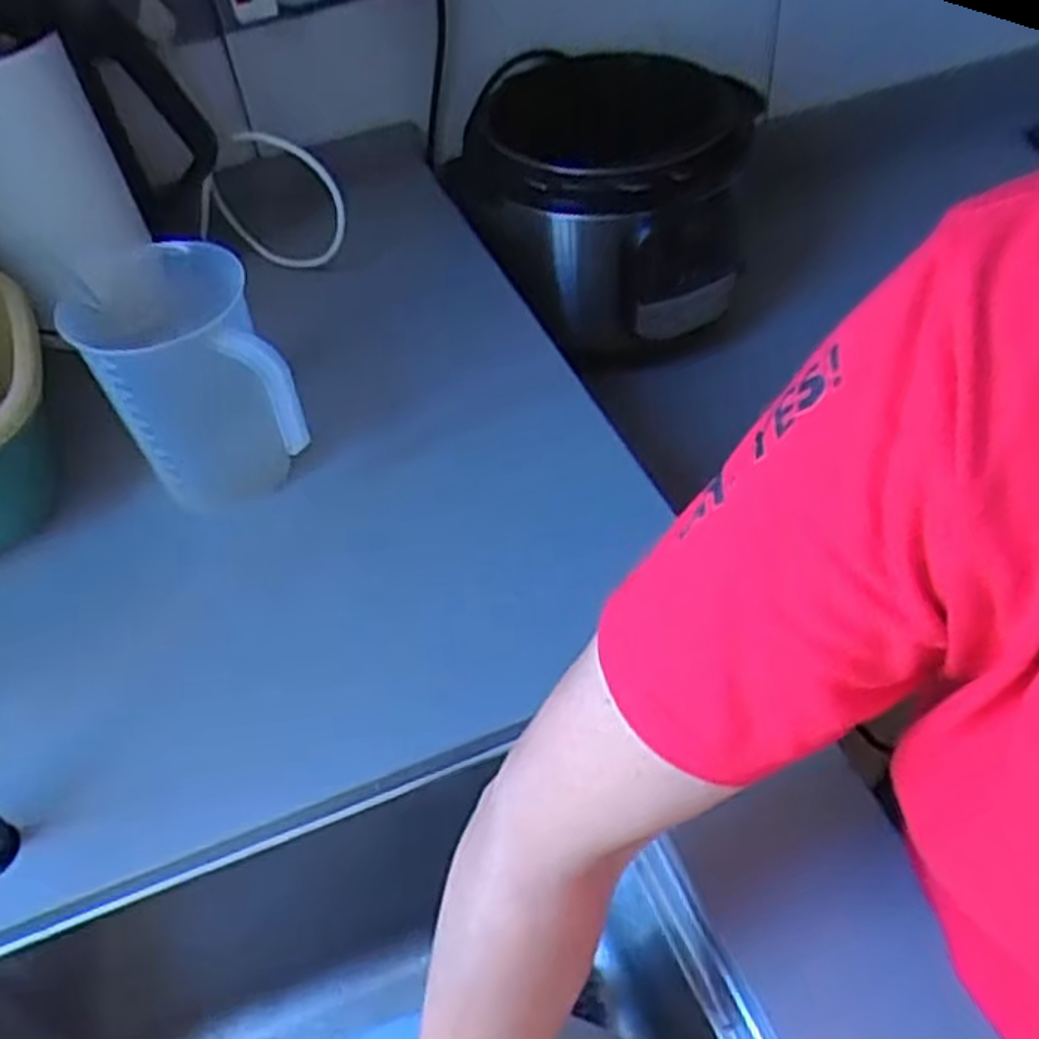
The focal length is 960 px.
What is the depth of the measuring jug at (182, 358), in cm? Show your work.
Edge pixels: (127, 257), (278, 486)
Actual size ≈ 18.9 cm
Size in pixels = √((278 - 127)² + (486 - 257)²) = 274 px
Distance from the camera = focal length × actual size / size in pixels = 960 × 18.9 / 274 = 66.2 cm
